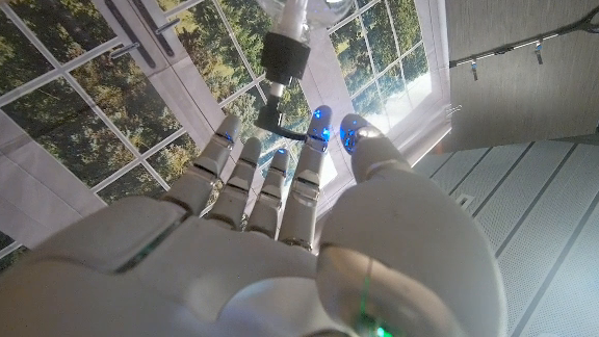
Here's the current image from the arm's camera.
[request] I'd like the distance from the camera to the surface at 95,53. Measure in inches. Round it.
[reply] 18 in.
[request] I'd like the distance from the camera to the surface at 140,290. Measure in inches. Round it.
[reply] 2 in.
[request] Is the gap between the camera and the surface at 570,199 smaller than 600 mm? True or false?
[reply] False.
